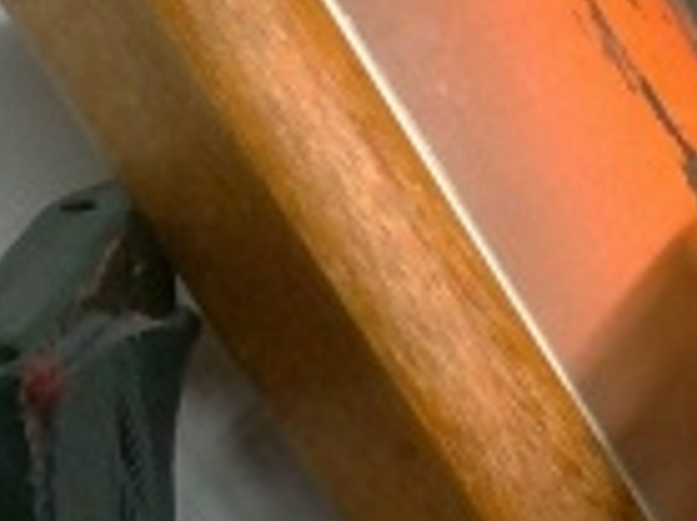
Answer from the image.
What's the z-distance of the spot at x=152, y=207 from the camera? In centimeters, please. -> 8.0
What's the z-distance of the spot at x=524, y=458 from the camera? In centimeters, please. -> 7.2
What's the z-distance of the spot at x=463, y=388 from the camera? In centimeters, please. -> 7.1
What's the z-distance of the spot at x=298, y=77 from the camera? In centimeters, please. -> 7.0
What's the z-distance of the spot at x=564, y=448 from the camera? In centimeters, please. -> 7.3
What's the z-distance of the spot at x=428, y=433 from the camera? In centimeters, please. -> 7.1
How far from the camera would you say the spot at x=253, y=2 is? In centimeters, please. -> 7.0
